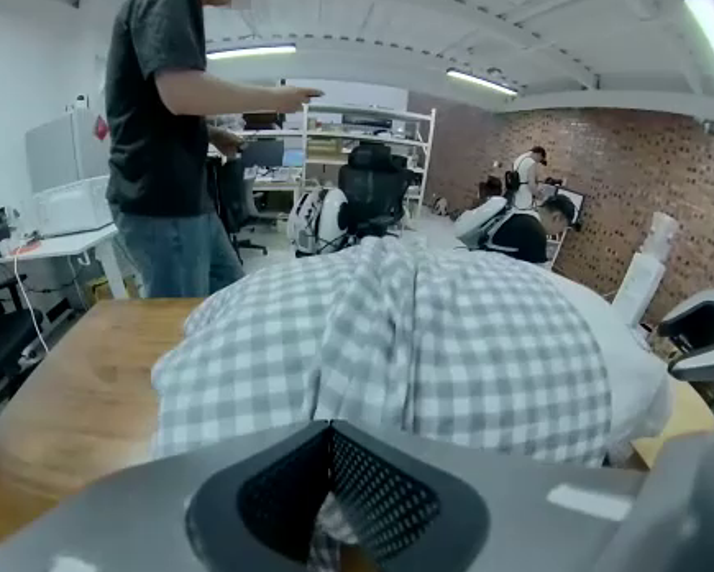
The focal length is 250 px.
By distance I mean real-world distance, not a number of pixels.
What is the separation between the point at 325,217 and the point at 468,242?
0.98 meters

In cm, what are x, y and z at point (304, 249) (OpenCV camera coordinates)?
(-32.0, -23.1, 150.1)

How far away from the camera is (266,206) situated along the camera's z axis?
3.83 m

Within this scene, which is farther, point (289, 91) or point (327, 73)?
point (327, 73)

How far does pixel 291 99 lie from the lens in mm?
593

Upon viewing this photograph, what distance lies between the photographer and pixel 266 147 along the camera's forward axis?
2868 millimetres

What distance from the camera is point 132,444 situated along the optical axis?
174 mm

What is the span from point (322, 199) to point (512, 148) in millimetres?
4320

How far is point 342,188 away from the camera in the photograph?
1.75 metres

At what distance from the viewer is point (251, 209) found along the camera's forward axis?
2.19m

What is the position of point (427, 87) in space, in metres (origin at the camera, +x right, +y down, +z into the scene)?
(1.314, -3.492, 3.767)

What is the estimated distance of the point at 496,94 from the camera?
12.218 ft

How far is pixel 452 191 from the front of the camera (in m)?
5.53

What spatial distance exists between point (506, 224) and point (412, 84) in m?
3.82

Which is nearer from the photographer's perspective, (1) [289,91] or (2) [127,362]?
(2) [127,362]

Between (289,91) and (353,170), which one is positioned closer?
(289,91)

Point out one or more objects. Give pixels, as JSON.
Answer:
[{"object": "checked cloth", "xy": [453, 352]}]

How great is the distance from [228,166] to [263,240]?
116.5 centimetres
